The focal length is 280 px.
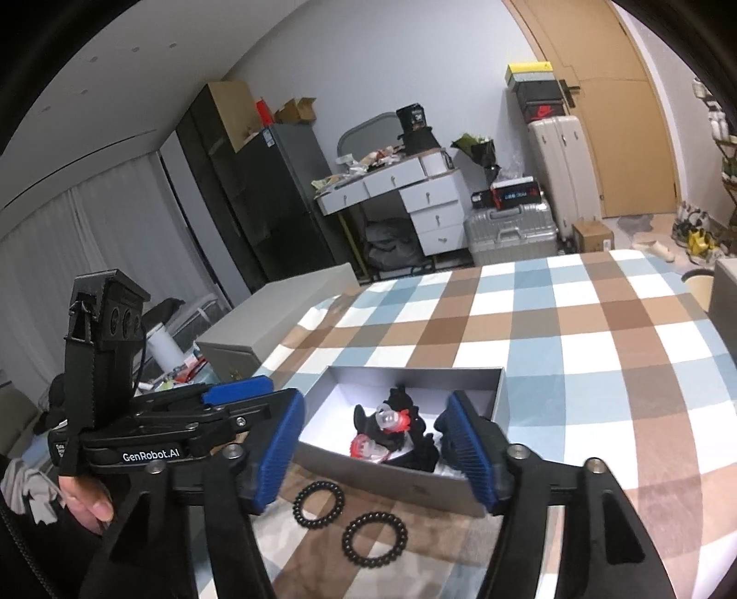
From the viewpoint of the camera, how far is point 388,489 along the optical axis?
7.33 inches

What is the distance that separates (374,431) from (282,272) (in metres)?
2.43

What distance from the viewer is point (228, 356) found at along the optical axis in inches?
24.04

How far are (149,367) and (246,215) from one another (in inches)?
64.34

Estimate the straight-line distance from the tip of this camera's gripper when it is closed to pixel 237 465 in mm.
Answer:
75

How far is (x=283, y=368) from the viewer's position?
474 millimetres

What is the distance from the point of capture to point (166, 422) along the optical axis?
118mm

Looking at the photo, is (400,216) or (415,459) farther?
(400,216)

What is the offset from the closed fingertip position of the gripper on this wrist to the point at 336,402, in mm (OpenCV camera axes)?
(-46, 53, 171)

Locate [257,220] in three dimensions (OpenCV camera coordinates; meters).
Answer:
(-1.036, -0.873, 2.213)

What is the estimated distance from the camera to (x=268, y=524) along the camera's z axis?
0.21 metres

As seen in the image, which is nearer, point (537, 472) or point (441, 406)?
point (537, 472)

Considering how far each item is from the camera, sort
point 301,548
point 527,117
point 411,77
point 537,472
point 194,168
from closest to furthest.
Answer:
point 537,472, point 301,548, point 527,117, point 411,77, point 194,168

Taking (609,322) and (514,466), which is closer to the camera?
(514,466)

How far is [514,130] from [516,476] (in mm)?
2086

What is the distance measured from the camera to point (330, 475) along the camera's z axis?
8.90 inches

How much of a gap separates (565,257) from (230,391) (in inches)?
20.88

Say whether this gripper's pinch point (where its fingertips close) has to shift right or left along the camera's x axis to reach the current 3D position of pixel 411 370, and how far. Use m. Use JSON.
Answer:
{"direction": "right", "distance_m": 0.029}

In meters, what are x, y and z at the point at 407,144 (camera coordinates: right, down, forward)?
(0.186, -1.068, 1.485)

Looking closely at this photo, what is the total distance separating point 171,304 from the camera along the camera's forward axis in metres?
1.99

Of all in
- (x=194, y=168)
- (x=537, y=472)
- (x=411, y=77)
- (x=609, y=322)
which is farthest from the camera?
(x=194, y=168)

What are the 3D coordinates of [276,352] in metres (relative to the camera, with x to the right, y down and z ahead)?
(-0.194, 0.062, 0.524)

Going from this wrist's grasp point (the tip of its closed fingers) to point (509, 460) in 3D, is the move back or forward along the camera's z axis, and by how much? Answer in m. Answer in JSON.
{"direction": "back", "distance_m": 0.062}

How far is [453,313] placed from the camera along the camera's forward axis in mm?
417

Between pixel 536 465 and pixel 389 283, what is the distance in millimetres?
572

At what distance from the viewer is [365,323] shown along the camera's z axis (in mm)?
500
